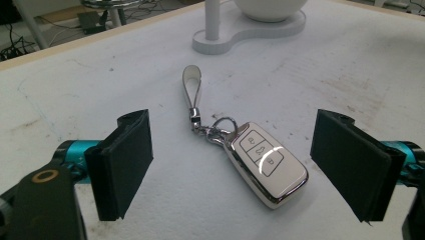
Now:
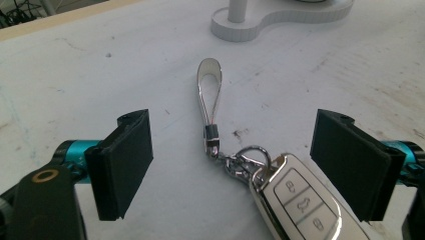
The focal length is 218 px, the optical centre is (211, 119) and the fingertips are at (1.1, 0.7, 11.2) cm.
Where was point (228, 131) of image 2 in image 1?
[207, 114]
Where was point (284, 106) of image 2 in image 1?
[250, 96]
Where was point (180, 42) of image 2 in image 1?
[168, 57]
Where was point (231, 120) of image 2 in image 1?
[210, 108]
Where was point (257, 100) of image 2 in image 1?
[230, 93]
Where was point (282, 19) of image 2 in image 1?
[249, 36]
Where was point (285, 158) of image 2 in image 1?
[247, 124]
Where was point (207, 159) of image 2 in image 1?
[193, 133]
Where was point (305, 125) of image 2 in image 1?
[267, 108]
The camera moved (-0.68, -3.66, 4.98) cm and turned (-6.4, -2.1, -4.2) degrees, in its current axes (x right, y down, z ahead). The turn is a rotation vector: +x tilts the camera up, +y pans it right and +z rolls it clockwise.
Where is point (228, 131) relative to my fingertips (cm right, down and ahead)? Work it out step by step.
Match in image 1: (207, 114)
Lens distortion: small
With the camera's turn undone = (207, 114) rotated by (6.4, 2.1, 4.2) degrees = (216, 90)
Disparity in y = 90 − 131 = -41 px
Pixels from centre = 90 − 119 = -29 px
Depth = (focal length × move down − pixels from centre × move ahead) / disparity = (218 × (-3.66) − (-29) × 4.98) / (-41) = (-797.88 − (-144.42)) / (-41) = -653.46 / (-41) = 15.9 cm
Right of the camera = (x − centre x) × depth / focal length = (228 − 211) × 15.9 / 218 = 1.2 cm
Down from the camera = (y − centre y) × depth / focal length = (131 − 119) × 15.9 / 218 = 0.9 cm
Offset = (right, down, depth) − fingertips = (1.2, 0.9, 15.9) − (1.1, 0.7, 11.2) = (0.1, 0.2, 4.7) cm
Between the fingers? no
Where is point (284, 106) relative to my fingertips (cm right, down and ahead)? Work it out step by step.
Match in image 1: (250, 96)
Lens distortion: small
With the camera's turn undone = (250, 96) rotated by (6.4, 2.1, 4.2) degrees = (262, 74)
Disparity in y = 74 − 106 = -32 px
Pixels from centre = 74 − 119 = -45 px
Depth = (focal length × move down − pixels from centre × move ahead) / disparity = (218 × (-3.66) − (-45) × 4.98) / (-32) = (-797.88 − (-224.1)) / (-32) = -573.78 / (-32) = 17.9 cm
Right of the camera = (x − centre x) × depth / focal length = (284 − 211) × 17.9 / 218 = 6.0 cm
Down from the camera = (y − centre y) × depth / focal length = (106 − 119) × 17.9 / 218 = -1.1 cm
Offset = (right, down, depth) − fingertips = (6.0, -1.1, 17.9) − (1.1, 0.7, 11.2) = (4.9, -1.8, 6.7) cm
Between the fingers? no
